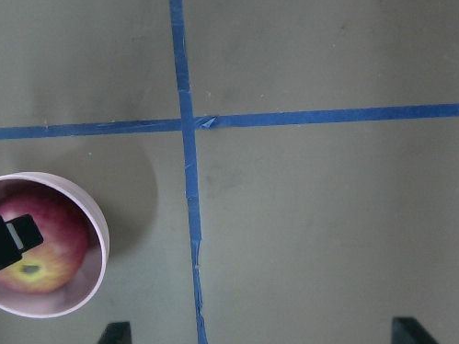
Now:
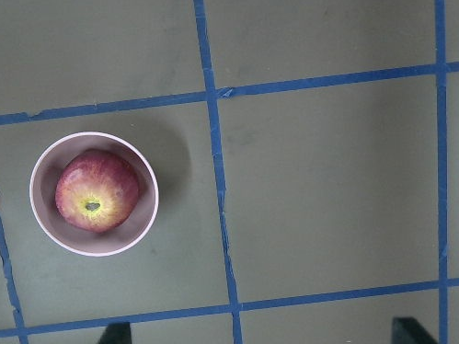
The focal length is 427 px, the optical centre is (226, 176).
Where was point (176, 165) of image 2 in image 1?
[142, 205]
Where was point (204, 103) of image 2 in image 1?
[179, 133]
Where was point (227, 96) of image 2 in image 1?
[208, 126]
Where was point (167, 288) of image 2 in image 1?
out of view
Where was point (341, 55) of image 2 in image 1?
[360, 84]
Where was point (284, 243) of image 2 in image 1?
[270, 308]
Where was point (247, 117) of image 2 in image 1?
[232, 154]
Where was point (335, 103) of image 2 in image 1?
[346, 145]
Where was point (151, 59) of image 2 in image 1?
[114, 75]
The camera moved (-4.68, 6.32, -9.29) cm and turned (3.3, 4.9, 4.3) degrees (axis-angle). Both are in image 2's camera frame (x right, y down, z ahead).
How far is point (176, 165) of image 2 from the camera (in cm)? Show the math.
Match in image 1: (142, 205)
Lens distortion: small
Without the rotation = (142, 205) rotated by (-3.3, -4.9, -4.3) degrees = (106, 238)
Disparity in y = 238 - 165 = 73 px
Pixels from centre = 238 - 176 = 62 px
Depth = (focal length * move down - pixels from centre * move ahead) / disparity = (427 * 6.32 - 62 * (-9.29)) / 73 = (2698.64 - (-575.98)) / 73 = 3274.62 / 73 = 44.9 cm
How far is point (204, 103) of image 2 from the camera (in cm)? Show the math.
Match in image 1: (179, 133)
Lens distortion: small
Without the rotation = (179, 133) rotated by (-3.3, -4.9, -4.3) degrees = (140, 162)
Disparity in x = 140 - 204 = -64 px
Pixels from centre = 140 - 226 = -86 px
Depth = (focal length * move right - pixels from centre * move ahead) / disparity = (427 * (-4.68) - (-86) * (-9.29)) / (-64) = (-1998.36 - 798.94) / (-64) = -2797.3 / (-64) = 43.7 cm
